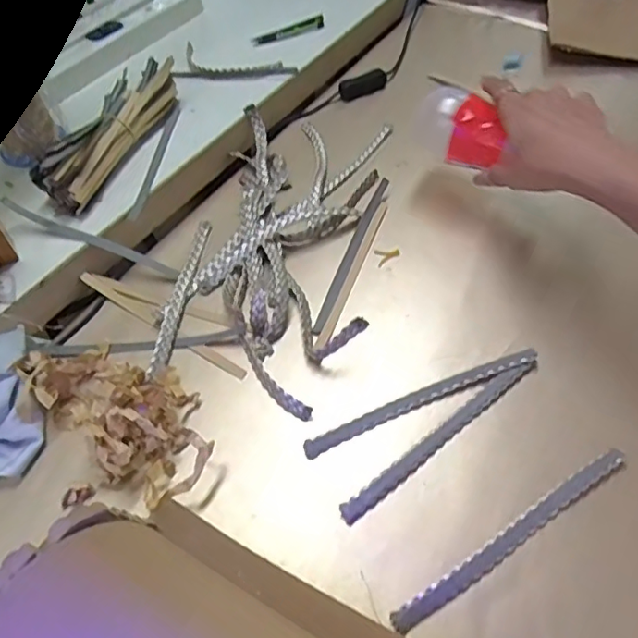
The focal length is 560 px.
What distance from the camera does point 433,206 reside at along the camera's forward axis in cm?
58.7

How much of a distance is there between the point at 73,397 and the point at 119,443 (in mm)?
90

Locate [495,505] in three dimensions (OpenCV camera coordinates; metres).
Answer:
(0.117, 0.124, 0.371)

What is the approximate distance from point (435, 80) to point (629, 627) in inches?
23.42

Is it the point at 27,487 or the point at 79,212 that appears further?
the point at 79,212

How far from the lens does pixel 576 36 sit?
66.3cm

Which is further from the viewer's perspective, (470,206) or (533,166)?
(470,206)

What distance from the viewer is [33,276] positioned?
1.594 feet

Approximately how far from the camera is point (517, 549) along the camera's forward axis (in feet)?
1.16

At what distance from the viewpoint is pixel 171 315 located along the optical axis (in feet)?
1.57

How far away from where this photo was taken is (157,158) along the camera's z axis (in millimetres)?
582

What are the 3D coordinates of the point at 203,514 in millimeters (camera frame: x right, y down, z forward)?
(-79, 133, 381)

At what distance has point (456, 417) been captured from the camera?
407 millimetres

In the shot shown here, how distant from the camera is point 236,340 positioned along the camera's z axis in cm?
46.9

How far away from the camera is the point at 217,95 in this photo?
24.78 inches

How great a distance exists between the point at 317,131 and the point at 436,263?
23.6cm

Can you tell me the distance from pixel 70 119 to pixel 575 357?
544 mm

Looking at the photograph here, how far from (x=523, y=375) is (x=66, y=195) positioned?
0.43m

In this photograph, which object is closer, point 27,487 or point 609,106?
point 27,487

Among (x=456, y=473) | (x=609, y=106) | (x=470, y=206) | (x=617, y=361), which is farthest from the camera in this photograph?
(x=609, y=106)

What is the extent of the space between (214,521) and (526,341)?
27.3 centimetres

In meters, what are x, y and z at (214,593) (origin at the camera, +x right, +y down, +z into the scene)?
(-0.059, 0.154, 0.313)

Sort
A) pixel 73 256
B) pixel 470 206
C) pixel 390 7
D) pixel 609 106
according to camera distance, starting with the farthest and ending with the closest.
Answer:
1. pixel 390 7
2. pixel 609 106
3. pixel 470 206
4. pixel 73 256
